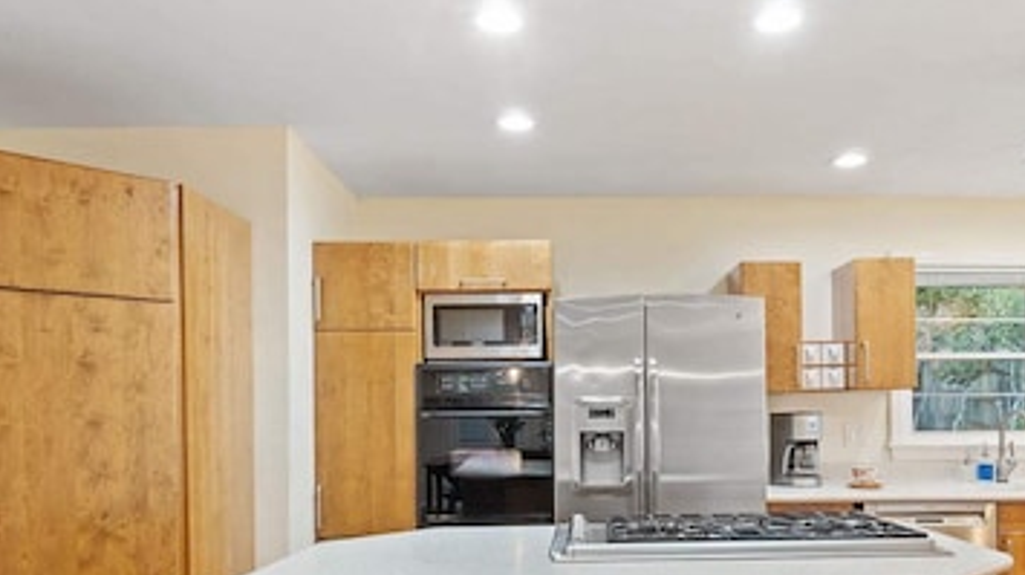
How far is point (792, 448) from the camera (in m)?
4.410
